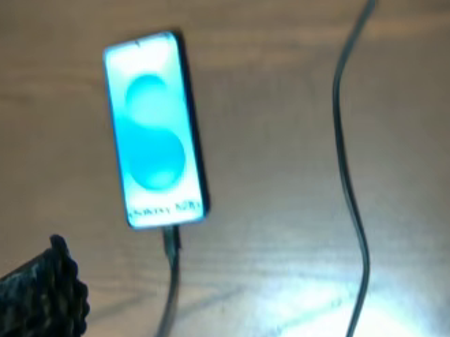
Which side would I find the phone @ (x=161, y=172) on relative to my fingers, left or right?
left
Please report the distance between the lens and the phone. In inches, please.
14.5
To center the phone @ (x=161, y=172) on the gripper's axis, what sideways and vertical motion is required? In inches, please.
left 4.1; down 5.1
